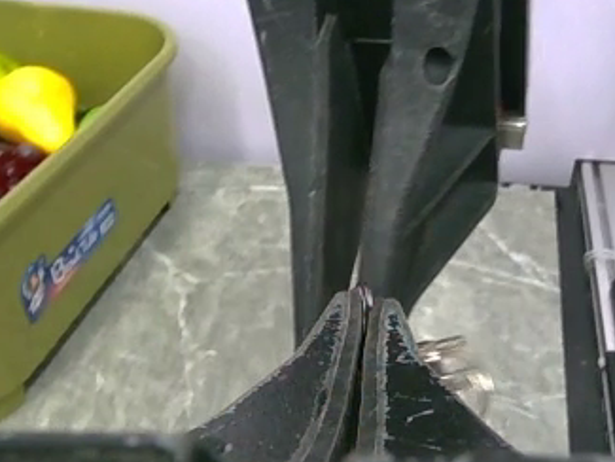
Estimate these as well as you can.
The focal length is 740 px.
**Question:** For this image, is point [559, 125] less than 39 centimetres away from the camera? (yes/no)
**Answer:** No

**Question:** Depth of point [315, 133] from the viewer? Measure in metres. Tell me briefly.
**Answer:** In this image, the depth of point [315, 133] is roughly 0.178 metres.

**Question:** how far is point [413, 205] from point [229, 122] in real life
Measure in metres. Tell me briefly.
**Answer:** distance from point [229, 122] to point [413, 205] is roughly 0.677 metres

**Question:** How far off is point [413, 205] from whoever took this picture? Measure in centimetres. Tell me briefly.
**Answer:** In camera coordinates, point [413, 205] has a depth of 17.5 centimetres.

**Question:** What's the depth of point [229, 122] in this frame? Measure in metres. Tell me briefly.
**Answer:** The estimated depth of point [229, 122] from the camera is 0.833 metres.

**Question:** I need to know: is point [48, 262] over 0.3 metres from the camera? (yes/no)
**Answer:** Yes

